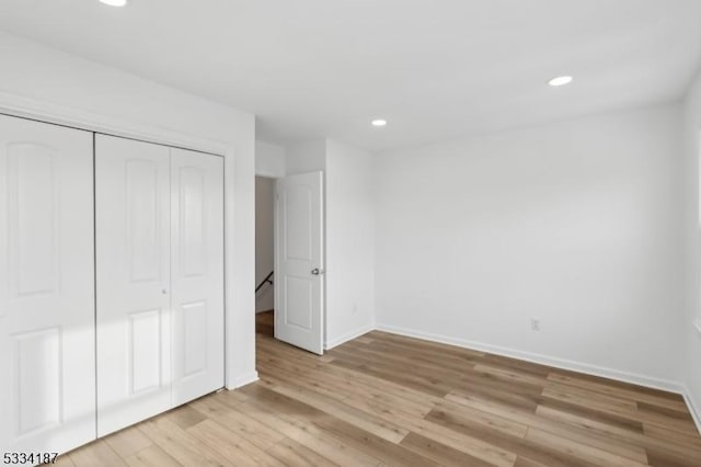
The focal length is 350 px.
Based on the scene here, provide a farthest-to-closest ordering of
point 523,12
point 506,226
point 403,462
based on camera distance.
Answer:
point 506,226, point 403,462, point 523,12

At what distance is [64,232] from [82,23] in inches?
47.3

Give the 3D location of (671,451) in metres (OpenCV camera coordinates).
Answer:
(2.04, 1.38, 2.23)

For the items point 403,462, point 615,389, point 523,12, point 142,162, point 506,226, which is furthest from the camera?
point 506,226

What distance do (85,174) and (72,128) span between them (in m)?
0.29

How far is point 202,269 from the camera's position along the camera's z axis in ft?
9.48

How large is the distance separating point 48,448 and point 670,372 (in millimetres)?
4711

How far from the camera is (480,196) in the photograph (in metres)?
4.07

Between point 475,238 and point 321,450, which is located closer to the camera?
point 321,450

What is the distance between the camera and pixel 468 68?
237 centimetres

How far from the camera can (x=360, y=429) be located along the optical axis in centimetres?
248

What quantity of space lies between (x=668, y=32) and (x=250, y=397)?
12.3ft

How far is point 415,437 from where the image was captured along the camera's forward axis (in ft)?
7.79

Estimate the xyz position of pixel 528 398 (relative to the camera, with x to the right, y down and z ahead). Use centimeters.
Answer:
(149, 138, 293)

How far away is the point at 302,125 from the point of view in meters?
3.61

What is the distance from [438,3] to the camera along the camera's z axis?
5.54ft

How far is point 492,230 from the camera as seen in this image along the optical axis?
13.1ft

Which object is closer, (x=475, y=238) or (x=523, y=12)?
(x=523, y=12)

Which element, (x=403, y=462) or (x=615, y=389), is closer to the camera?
(x=403, y=462)

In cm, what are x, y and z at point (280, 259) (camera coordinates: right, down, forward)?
(-88, 33, 444)

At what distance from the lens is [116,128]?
2.35m

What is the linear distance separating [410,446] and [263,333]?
9.97 feet

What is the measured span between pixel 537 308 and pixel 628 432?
1409 mm
